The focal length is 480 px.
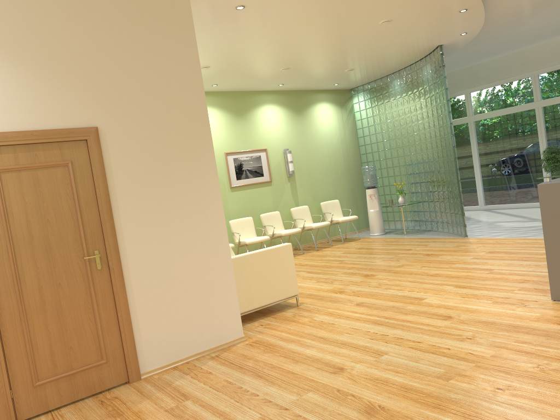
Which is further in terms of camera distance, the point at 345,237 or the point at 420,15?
the point at 345,237

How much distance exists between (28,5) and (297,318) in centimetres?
371

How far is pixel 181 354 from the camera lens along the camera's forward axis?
428 centimetres

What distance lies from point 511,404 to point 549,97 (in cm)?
956

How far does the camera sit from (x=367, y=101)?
11.0m

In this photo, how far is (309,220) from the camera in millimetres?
10198

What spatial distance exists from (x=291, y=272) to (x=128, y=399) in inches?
93.7

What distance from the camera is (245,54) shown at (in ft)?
23.1

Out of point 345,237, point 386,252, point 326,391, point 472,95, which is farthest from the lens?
point 472,95

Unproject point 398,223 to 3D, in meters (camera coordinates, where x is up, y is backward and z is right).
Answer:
(-0.31, -10.80, 2.65)

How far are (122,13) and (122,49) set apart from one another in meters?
0.31

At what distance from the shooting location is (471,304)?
15.5 ft

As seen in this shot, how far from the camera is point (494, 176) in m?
11.7

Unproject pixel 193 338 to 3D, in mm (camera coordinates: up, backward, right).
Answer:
(-1156, -4353, -773)

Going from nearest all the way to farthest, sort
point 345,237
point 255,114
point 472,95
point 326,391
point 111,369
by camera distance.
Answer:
point 326,391 → point 111,369 → point 255,114 → point 345,237 → point 472,95

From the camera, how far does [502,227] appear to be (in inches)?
351

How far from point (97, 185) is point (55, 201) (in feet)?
1.10

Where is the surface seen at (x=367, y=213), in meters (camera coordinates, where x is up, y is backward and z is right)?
(-0.07, -11.54, 2.08)

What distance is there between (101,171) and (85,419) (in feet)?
6.12

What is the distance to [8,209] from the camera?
355 centimetres

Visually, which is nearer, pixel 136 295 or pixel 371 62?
pixel 136 295

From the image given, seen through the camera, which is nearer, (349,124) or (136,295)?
(136,295)

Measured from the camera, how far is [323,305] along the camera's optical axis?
17.9ft
